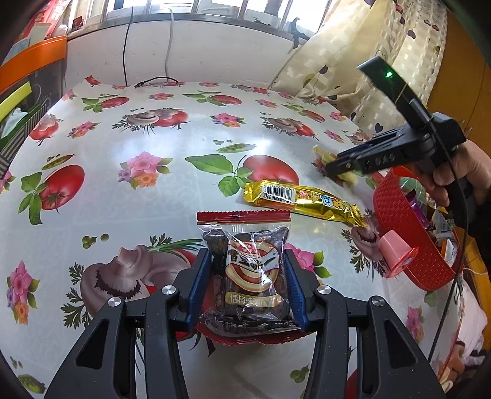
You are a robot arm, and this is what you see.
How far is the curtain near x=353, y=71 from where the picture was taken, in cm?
47.5 centimeters
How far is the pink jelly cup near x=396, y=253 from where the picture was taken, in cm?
14.1 centimeters
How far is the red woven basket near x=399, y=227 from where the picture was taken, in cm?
16.6 centimeters
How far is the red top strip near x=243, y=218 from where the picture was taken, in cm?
12.8 centimeters
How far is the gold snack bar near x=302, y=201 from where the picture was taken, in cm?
16.5 centimeters
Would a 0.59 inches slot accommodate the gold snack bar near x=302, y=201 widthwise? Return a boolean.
False
